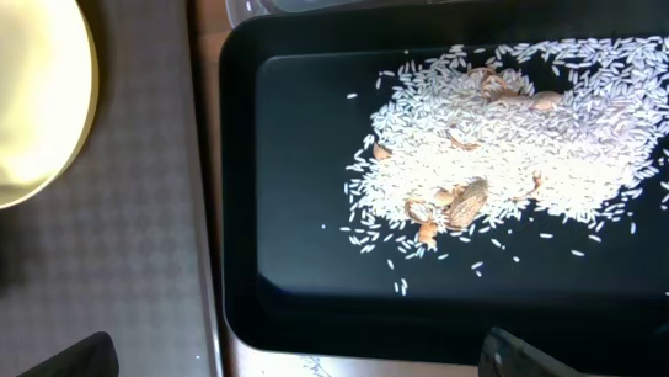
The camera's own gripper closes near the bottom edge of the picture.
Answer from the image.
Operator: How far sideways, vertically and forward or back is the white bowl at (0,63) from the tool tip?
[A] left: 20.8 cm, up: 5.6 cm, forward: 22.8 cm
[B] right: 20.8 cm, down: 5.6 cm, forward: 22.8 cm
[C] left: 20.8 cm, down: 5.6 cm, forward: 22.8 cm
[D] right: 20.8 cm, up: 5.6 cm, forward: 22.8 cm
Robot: A
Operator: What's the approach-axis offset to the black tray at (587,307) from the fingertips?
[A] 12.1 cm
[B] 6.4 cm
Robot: A
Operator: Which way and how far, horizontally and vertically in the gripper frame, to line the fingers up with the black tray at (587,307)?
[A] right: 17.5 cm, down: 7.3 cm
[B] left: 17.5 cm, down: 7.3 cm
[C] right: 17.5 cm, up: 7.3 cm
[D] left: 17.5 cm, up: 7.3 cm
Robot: A
